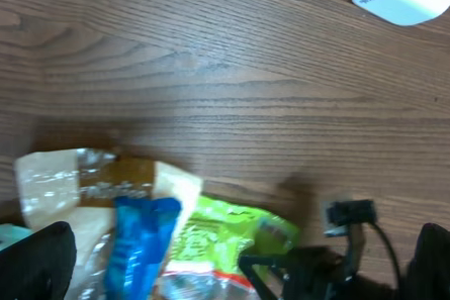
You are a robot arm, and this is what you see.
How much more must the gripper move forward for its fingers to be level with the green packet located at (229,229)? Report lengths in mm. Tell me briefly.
208 mm forward.

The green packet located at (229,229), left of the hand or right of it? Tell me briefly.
Left, that's it.

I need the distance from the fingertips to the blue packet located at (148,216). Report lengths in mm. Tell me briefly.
Estimated at 200 mm.

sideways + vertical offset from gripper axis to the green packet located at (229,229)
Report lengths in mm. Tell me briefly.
Move the gripper 12 mm left and 196 mm down.

